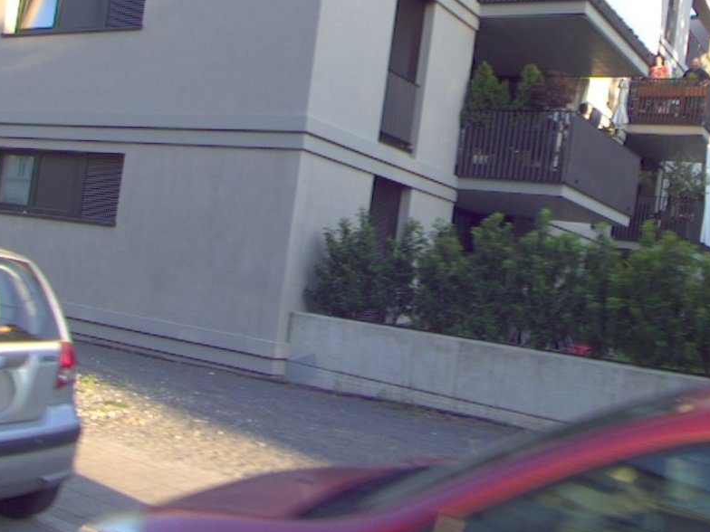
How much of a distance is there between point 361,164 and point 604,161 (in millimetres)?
5044

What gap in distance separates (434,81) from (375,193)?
2.13m

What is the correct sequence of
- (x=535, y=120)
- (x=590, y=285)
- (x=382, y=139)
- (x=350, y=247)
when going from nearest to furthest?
(x=590, y=285) < (x=350, y=247) < (x=382, y=139) < (x=535, y=120)

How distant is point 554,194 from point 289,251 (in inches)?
193

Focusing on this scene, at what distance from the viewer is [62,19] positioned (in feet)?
49.2

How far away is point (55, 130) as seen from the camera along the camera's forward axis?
14569mm

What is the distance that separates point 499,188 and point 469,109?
1.44m

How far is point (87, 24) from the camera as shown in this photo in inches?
579

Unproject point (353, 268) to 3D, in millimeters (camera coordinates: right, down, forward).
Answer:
(3, 29, 11620)

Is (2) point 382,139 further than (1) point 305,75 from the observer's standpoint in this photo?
Yes

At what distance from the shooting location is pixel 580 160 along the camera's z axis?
572 inches

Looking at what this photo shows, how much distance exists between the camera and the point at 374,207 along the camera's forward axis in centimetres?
1369

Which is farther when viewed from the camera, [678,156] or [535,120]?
[678,156]

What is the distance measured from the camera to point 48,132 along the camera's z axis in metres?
14.6

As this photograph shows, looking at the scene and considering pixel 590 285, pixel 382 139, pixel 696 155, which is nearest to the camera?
pixel 590 285

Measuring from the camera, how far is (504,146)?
48.5ft

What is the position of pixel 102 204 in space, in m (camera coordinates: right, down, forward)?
(-3.84, -0.90, 13.95)

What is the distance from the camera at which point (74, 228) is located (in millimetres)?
14158

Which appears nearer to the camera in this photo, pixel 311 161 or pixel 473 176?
pixel 311 161

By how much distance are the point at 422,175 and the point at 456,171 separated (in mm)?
1278

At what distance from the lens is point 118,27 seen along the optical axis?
14.2 m

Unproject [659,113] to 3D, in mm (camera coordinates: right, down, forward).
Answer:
(7795, -3753, 22411)

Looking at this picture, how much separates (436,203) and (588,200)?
8.78 ft
